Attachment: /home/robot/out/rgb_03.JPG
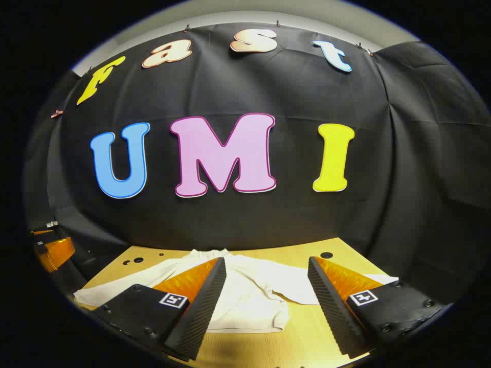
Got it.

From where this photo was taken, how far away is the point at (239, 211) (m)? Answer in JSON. {"result_m": 0.593}
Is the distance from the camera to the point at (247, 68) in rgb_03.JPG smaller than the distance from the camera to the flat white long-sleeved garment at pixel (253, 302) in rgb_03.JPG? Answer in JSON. {"result": false}
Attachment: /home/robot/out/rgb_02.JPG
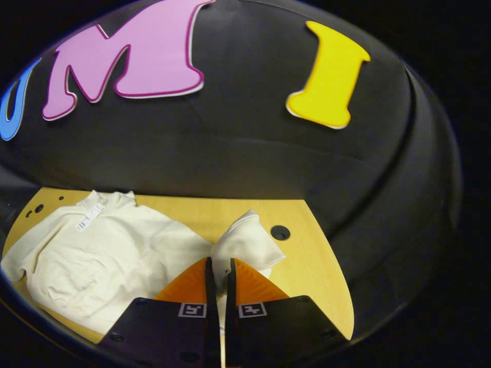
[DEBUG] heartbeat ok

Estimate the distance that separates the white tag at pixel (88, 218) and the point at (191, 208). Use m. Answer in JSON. {"result_m": 0.303}
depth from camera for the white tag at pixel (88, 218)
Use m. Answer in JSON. {"result_m": 0.277}
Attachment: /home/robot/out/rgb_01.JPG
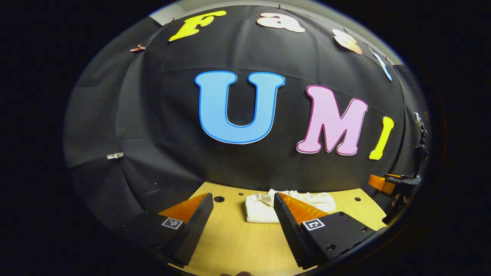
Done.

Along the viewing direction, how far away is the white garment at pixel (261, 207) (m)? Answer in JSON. {"result_m": 0.453}
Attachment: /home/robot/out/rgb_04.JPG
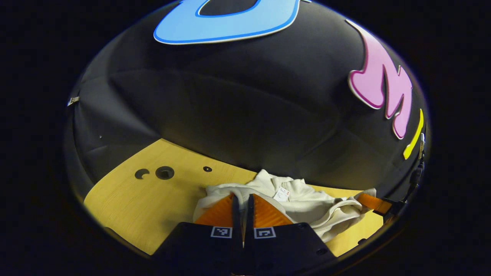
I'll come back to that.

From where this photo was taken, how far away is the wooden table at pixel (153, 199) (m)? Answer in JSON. {"result_m": 0.184}
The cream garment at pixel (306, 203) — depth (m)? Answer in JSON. {"result_m": 0.249}
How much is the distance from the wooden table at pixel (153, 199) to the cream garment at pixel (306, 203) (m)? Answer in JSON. {"result_m": 0.367}
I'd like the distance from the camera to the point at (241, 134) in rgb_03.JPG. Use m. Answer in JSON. {"result_m": 0.513}
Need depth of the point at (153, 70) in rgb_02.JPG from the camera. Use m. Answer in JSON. {"result_m": 0.166}
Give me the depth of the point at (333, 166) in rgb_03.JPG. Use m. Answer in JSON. {"result_m": 0.558}
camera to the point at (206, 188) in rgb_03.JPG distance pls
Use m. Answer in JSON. {"result_m": 0.547}
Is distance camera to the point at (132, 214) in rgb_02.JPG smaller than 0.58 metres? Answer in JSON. {"result": true}
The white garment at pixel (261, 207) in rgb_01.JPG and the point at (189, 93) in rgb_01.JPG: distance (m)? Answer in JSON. {"result_m": 0.630}
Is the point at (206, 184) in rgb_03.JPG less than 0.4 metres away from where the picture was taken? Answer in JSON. {"result": false}
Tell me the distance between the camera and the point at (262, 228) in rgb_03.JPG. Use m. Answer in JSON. {"result_m": 0.624}
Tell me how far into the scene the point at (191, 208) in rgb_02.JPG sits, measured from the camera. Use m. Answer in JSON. {"result_m": 0.416}
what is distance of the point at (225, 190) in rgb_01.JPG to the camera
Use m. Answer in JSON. {"result_m": 0.617}
